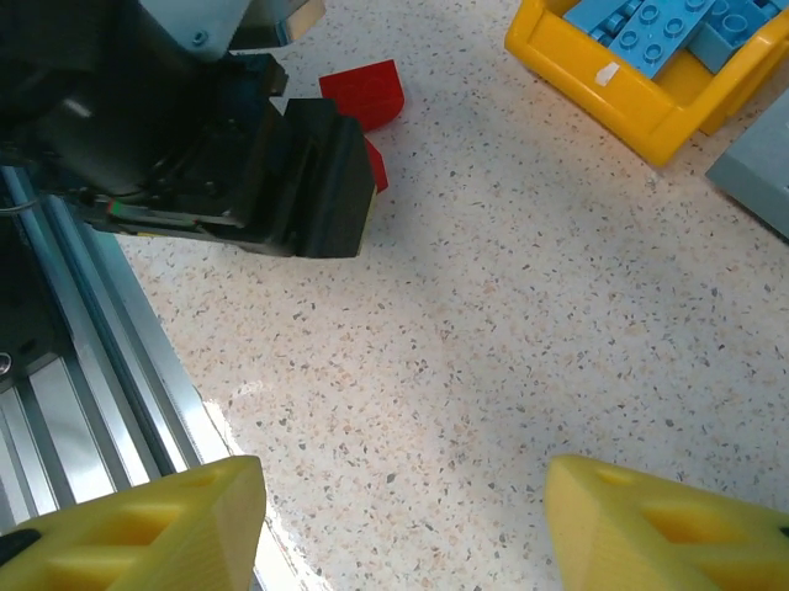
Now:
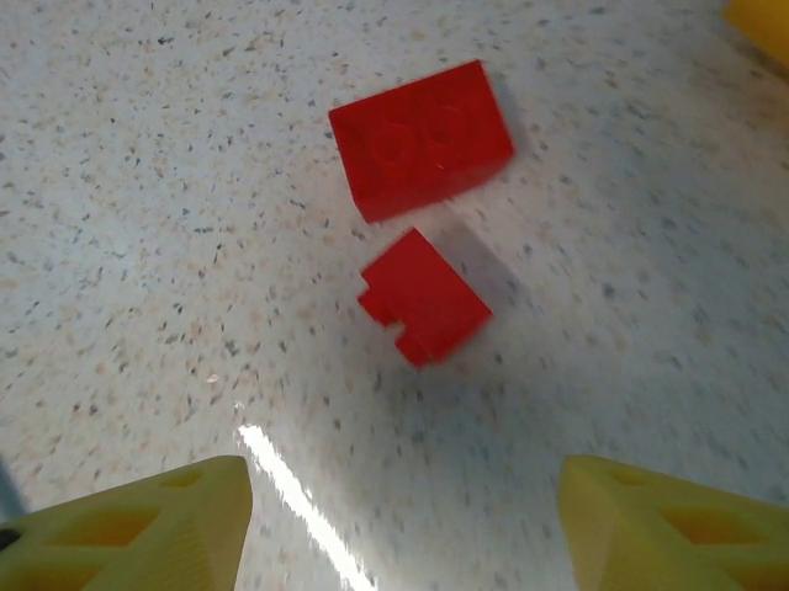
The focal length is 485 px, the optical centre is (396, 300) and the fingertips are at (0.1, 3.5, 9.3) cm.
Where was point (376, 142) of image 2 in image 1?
[340, 91]
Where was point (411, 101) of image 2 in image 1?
[358, 76]
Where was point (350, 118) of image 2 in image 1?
[329, 81]
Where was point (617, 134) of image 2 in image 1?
[465, 104]
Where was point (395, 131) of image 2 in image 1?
[349, 87]
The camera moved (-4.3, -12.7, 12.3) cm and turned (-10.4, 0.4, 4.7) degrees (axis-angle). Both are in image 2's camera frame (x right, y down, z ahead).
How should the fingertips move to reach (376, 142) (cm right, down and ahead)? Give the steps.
Match in image 1: (340, 91)
Lens distortion: small
Without the rotation = (340, 91) rotated by (10.4, -0.4, -4.7) degrees = (308, -17)
Disparity in y = -17 − 142 = -159 px
Pixels from centre = -17 − 300 = -317 px
Depth = (focal length × move down − pixels from centre × move ahead) / disparity = (485 × (-12.7) − (-317) × 12.3) / (-159) = (-6159.5 − (-3899.1)) / (-159) = -2260.4 / (-159) = 14.2 cm
Right of the camera = (x − centre x) × depth / focal length = (376 − 396) × 14.2 / 485 = -0.6 cm
Down from the camera = (y − centre y) × depth / focal length = (142 − 300) × 14.2 / 485 = -4.6 cm
From the fingertips = (right, down, depth) − fingertips = (-0.6, -4.6, 14.2) − (0.1, 3.5, 9.3) = (-0.7, -8.1, 4.9) cm
Is that point where the fingertips would close? no
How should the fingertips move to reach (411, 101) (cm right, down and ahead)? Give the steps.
Match in image 1: (358, 76)
Lens distortion: small
Without the rotation = (358, 76) rotated by (10.4, -0.4, -4.7) degrees = (326, -37)
Disparity in y = -37 − 101 = -138 px
Pixels from centre = -37 − 300 = -337 px
Depth = (focal length × move down − pixels from centre × move ahead) / disparity = (485 × (-12.7) − (-337) × 12.3) / (-138) = (-6159.5 − (-4145.1)) / (-138) = -2014.4 / (-138) = 14.6 cm
Right of the camera = (x − centre x) × depth / focal length = (411 − 396) × 14.6 / 485 = 0.5 cm
Down from the camera = (y − centre y) × depth / focal length = (101 − 300) × 14.6 / 485 = -6.0 cm
From the fingertips = (right, down, depth) − fingertips = (0.5, -6.0, 14.6) − (0.1, 3.5, 9.3) = (0.4, -9.5, 5.3) cm
Is that point where the fingertips would close? no
